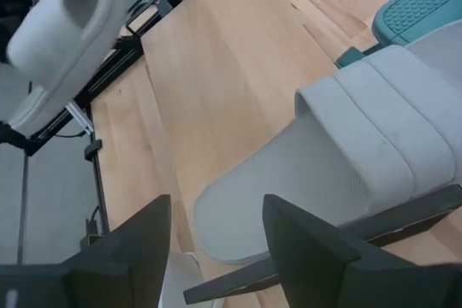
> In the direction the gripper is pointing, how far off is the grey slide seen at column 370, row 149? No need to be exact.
about 5 cm
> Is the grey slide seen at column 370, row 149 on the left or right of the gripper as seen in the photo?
right
